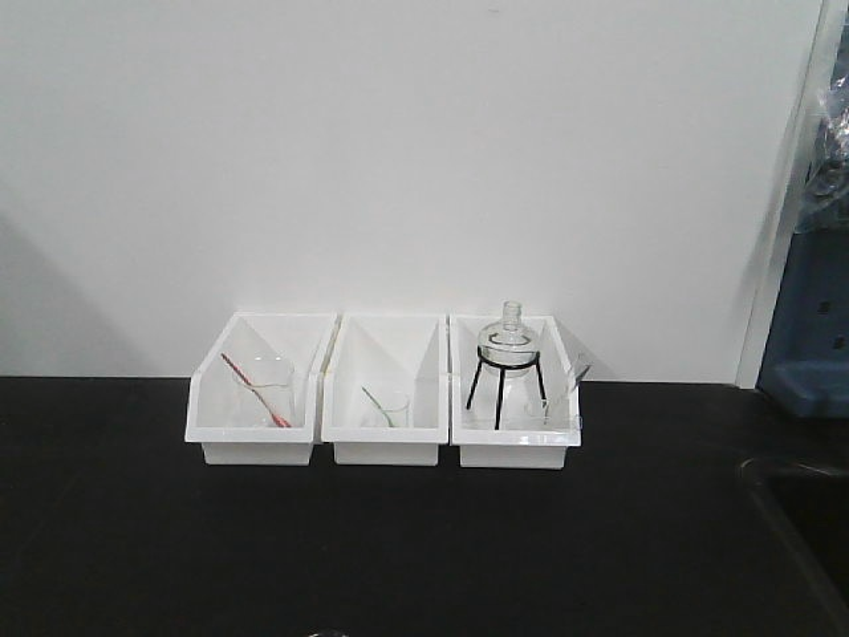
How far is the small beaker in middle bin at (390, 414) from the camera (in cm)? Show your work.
True size ≈ 5.9 cm
Endpoints: (370, 414), (411, 414)
Size in pixels = 411 − 370 = 41 px
Focal length ≈ 650 px
Distance from the camera = focal length × true size ÷ size in pixels = 650 × 5.9 ÷ 41 = 93.5 cm
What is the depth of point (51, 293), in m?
0.965
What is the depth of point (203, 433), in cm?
79.5
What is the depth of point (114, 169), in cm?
89.8
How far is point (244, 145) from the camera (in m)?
0.877
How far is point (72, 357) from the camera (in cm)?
101.5
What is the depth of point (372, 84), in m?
0.839
